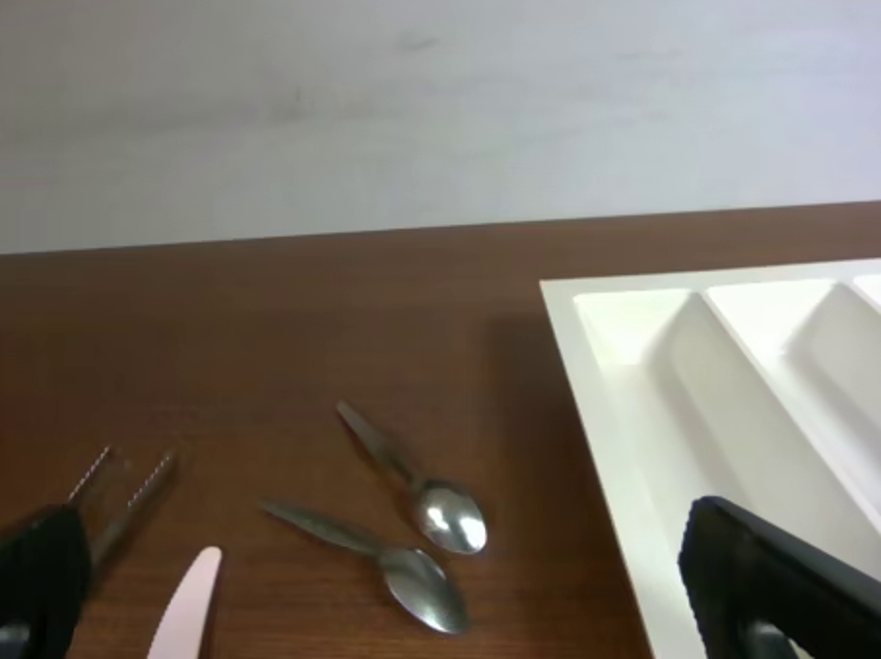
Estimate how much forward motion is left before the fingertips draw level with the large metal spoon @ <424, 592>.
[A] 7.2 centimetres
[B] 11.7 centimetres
[B]

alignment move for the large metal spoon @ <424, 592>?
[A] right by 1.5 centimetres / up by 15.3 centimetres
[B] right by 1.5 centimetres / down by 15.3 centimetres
[B]

